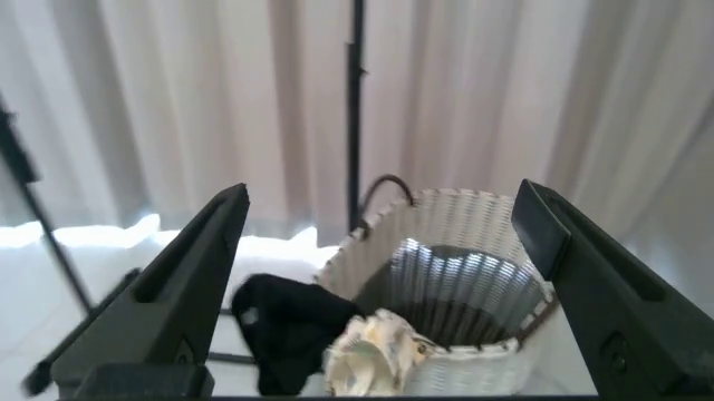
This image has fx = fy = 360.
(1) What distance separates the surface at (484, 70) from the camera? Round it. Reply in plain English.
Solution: The surface at (484, 70) lies at roughly 97 cm from the camera.
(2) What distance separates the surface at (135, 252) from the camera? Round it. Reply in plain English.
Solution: The surface at (135, 252) lies at roughly 118 cm from the camera.
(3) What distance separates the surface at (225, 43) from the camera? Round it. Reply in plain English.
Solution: The surface at (225, 43) lies at roughly 102 cm from the camera.
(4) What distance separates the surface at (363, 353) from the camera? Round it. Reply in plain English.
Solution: The surface at (363, 353) lies at roughly 43 cm from the camera.
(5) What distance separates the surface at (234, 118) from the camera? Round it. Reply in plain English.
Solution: The surface at (234, 118) lies at roughly 113 cm from the camera.
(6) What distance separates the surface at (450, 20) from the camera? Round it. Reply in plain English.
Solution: The surface at (450, 20) lies at roughly 92 cm from the camera.
